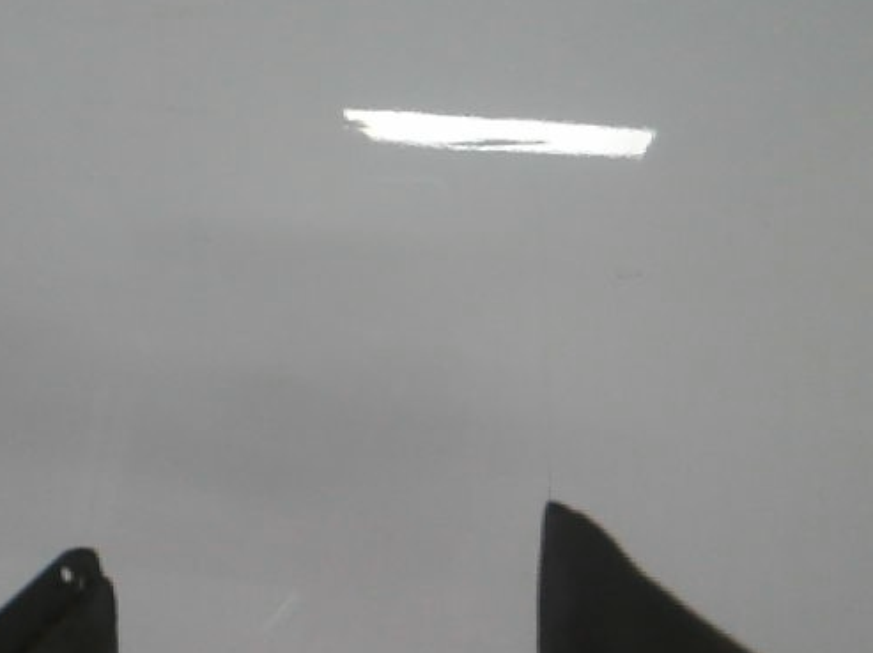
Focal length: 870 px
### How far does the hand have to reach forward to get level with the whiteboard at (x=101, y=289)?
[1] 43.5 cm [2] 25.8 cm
2

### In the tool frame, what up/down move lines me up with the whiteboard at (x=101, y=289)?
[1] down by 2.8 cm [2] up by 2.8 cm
1

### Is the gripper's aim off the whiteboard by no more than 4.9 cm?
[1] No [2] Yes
1

